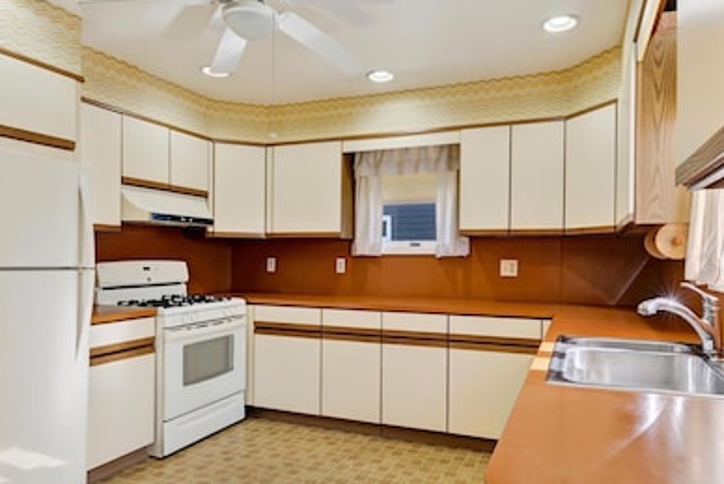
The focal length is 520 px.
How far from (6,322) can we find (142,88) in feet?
5.92

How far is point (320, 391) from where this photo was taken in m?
3.43

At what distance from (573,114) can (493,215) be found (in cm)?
76

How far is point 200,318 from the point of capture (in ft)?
10.6

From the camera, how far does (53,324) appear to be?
2.26m

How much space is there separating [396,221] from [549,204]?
1.22m

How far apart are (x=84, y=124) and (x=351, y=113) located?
169cm

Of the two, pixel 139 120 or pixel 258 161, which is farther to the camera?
pixel 258 161

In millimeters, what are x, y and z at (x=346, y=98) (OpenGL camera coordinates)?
(-101, 1031, -3765)

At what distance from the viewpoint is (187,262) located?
13.2 feet

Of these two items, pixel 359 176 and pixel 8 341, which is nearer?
pixel 8 341

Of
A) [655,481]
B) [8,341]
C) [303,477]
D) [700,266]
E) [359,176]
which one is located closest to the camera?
[655,481]

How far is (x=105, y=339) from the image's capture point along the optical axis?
8.81 feet

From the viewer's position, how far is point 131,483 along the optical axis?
267 cm

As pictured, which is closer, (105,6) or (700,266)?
(700,266)

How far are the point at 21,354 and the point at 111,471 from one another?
3.26ft

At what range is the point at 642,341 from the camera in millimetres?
1930

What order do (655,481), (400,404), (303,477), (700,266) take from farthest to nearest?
1. (400,404)
2. (303,477)
3. (700,266)
4. (655,481)

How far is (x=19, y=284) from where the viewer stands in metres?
2.12

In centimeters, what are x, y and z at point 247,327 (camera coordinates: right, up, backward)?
(-79, -61, -365)

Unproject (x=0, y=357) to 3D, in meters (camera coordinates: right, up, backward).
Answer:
(-1.39, -0.45, -2.07)

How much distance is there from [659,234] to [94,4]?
2.69 metres

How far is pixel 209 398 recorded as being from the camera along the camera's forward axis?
3.27 metres
